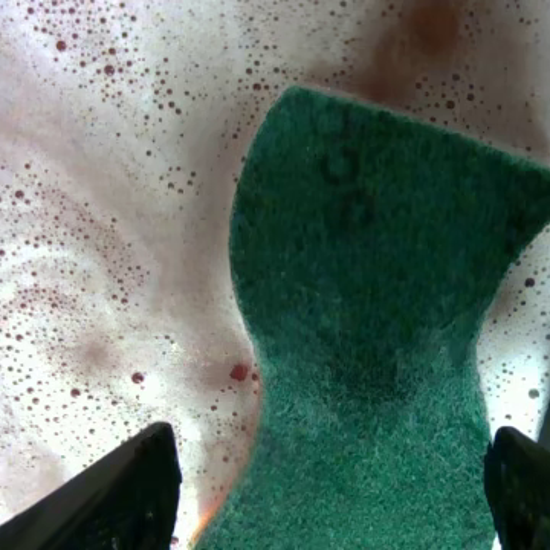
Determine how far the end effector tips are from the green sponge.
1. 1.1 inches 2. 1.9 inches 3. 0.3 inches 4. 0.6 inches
2
